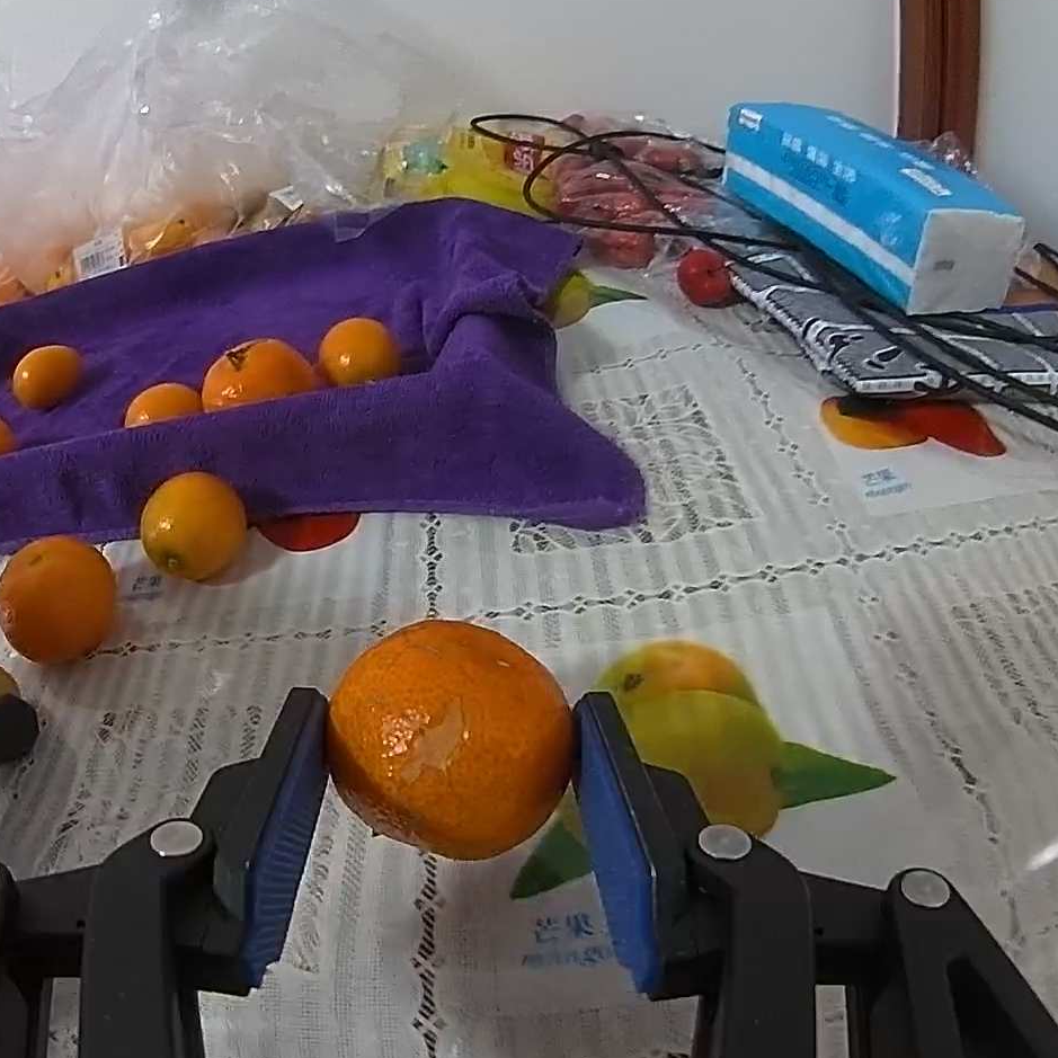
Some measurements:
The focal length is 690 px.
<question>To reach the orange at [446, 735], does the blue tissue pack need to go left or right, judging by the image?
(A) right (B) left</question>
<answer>B</answer>
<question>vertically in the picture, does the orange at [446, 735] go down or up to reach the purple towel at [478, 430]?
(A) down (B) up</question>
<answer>B</answer>
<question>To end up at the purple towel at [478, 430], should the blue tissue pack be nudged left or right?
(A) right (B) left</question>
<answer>B</answer>
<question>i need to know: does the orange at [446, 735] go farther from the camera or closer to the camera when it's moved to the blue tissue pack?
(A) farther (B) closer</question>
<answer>A</answer>
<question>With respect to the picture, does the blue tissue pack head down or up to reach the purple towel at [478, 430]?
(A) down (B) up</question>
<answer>A</answer>
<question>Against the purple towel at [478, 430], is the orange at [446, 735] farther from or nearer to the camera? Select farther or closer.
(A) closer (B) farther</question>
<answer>A</answer>
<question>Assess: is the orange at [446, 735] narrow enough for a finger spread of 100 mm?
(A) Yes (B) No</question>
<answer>A</answer>
